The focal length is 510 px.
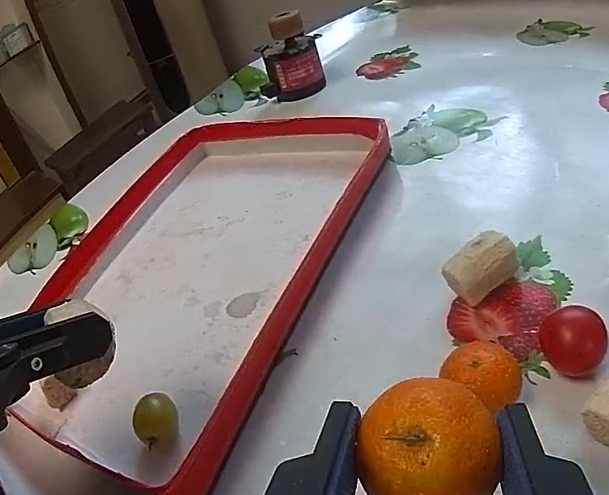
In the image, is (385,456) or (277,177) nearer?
(385,456)

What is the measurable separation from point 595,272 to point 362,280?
133 millimetres

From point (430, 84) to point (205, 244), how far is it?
0.262 m

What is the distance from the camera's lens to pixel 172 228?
1.327 feet

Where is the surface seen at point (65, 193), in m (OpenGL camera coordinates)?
(-0.904, 0.207, -1.762)

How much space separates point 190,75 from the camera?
2047 millimetres

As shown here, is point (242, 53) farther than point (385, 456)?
Yes

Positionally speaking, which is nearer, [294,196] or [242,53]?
[294,196]

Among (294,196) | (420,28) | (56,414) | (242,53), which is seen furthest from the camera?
(242,53)

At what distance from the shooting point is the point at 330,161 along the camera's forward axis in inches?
15.86

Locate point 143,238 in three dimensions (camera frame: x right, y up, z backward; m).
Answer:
(-0.135, 0.009, -0.411)

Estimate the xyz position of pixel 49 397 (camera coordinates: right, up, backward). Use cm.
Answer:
(-16.8, -8.9, -28.8)

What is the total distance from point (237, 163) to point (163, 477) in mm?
286

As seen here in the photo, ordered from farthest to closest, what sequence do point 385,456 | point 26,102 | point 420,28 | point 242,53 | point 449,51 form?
point 242,53 > point 26,102 > point 420,28 > point 449,51 > point 385,456

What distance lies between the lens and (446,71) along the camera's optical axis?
47.9cm

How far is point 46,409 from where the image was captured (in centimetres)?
30.0

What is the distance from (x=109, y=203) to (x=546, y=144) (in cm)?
39.2

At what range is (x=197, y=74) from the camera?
2069 millimetres

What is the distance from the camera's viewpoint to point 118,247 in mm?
406

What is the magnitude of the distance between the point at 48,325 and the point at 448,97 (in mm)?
375

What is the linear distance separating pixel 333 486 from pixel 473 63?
48.7 centimetres

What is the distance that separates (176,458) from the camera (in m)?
0.245

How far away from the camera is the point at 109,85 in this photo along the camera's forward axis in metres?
2.157
